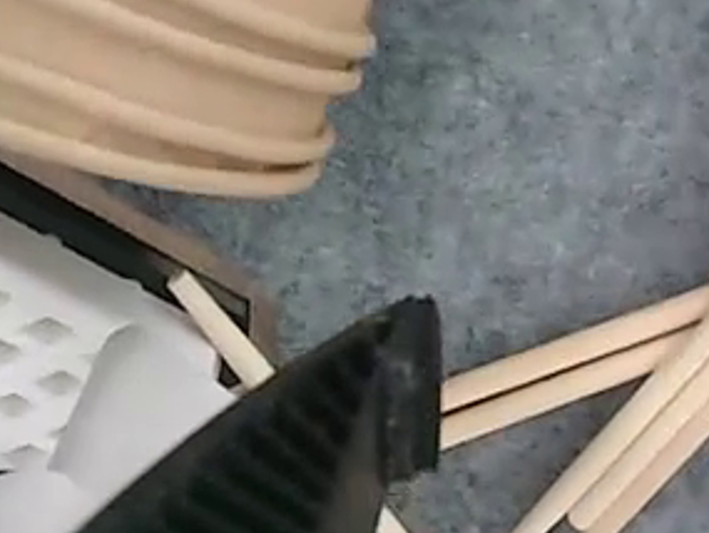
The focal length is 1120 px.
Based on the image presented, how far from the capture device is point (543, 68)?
194 millimetres

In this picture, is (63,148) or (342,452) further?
(63,148)

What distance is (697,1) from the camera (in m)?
0.188

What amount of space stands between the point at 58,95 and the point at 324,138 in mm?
36

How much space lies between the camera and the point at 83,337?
0.200 meters

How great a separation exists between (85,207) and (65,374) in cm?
2.9

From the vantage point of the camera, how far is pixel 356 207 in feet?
0.674

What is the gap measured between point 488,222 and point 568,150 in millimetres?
20

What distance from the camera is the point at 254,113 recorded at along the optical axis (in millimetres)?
139

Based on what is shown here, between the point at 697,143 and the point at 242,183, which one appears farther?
the point at 697,143

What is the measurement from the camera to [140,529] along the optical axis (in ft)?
0.319

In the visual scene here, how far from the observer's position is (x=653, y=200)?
20.4 centimetres

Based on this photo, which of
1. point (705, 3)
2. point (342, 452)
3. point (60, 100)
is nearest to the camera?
point (342, 452)

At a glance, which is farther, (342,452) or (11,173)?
(11,173)

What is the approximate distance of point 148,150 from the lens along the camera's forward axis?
138mm

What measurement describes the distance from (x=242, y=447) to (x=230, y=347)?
0.323ft

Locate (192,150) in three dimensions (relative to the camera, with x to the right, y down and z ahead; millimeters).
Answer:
(-19, -14, 140)

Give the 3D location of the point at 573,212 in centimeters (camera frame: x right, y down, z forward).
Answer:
(4.0, -1.0, 20.5)

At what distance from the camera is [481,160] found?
0.201 meters

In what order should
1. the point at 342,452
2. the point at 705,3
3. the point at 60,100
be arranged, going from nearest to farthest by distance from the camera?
the point at 342,452
the point at 60,100
the point at 705,3

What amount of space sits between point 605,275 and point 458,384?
3.5 cm

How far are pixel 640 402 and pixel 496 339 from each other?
3.0 centimetres

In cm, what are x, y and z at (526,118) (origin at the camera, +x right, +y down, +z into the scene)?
(3.0, -2.6, 19.8)
